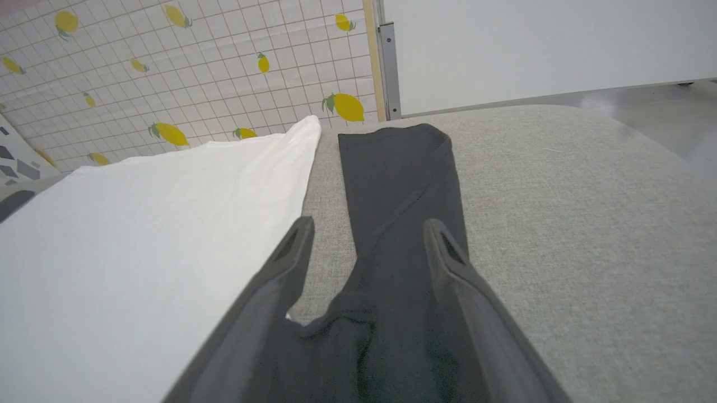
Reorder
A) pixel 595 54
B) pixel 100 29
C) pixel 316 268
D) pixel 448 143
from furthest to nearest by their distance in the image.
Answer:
pixel 595 54 > pixel 100 29 > pixel 448 143 > pixel 316 268

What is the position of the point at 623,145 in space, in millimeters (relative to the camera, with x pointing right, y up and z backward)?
(238, 50, -238)

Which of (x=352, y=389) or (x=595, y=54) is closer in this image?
(x=352, y=389)

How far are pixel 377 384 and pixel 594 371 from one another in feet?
0.311

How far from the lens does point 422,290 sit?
0.147m

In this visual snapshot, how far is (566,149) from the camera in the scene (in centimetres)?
23.9

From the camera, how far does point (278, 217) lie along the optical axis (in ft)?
0.668

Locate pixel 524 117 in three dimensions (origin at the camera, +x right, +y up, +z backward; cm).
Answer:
(18.1, 9.0, -29.5)

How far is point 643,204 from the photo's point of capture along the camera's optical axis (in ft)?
0.597

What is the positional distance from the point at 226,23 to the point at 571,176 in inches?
29.94

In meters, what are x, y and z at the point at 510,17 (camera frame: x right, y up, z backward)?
(0.415, 0.497, -0.729)

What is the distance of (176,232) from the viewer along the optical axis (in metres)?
0.212

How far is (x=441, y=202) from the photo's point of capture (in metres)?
0.196

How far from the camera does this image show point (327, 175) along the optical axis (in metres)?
0.245

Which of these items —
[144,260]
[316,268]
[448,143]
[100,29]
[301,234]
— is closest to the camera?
[301,234]

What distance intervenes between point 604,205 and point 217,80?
83.7cm

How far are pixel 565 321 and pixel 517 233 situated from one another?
5.7cm

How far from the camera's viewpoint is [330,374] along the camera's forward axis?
11.7 cm

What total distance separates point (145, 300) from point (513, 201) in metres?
0.250

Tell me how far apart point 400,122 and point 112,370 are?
310mm

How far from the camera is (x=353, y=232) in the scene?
183 millimetres

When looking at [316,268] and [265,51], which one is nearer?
[316,268]

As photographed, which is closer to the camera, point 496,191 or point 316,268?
point 316,268
